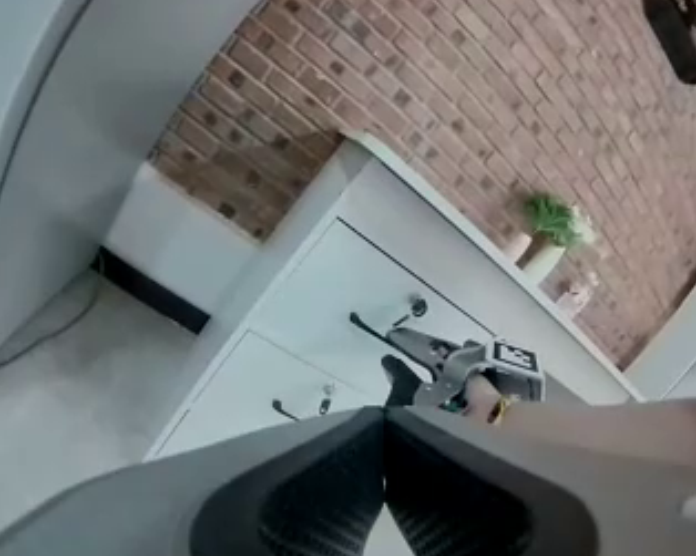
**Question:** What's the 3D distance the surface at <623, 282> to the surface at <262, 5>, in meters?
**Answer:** It comes to 1.733 meters.

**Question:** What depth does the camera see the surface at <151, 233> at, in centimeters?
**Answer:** Estimated at 89.1 centimeters.

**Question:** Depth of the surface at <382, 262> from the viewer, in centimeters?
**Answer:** I'd say 41.5 centimeters.

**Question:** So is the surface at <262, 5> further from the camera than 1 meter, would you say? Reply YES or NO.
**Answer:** NO

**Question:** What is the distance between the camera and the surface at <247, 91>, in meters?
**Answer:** 0.787 meters from the camera.

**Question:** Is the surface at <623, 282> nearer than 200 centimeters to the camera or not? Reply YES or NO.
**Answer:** YES

